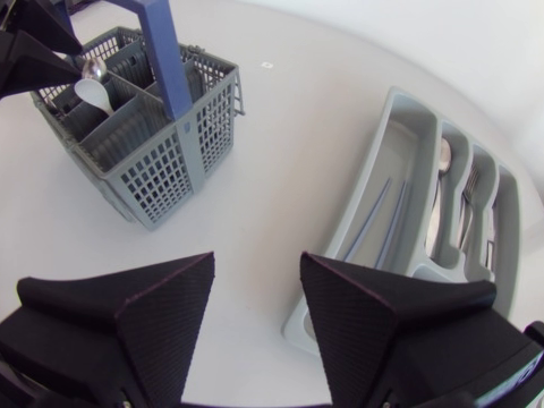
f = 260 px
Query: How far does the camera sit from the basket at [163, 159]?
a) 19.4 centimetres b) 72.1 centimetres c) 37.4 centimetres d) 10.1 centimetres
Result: a
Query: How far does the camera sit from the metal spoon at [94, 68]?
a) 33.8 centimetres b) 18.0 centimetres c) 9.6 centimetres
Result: b
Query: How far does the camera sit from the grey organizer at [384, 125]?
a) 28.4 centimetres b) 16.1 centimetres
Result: a
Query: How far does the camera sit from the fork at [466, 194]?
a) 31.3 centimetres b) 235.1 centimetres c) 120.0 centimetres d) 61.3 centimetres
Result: a
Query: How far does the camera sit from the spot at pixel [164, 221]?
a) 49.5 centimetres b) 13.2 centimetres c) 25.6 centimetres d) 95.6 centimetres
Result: c
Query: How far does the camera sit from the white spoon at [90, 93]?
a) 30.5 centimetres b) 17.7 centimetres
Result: b
